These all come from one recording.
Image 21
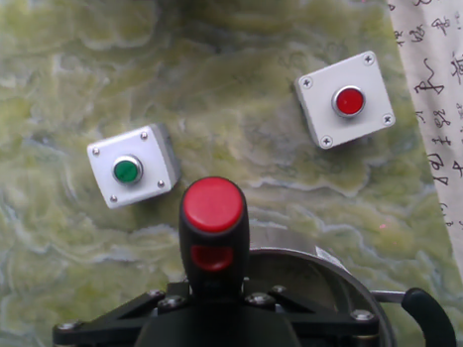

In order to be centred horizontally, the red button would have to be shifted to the left.
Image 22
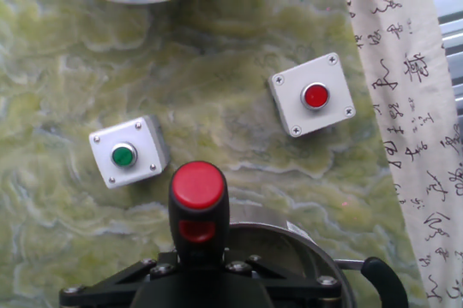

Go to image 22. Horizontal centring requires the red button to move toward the left.
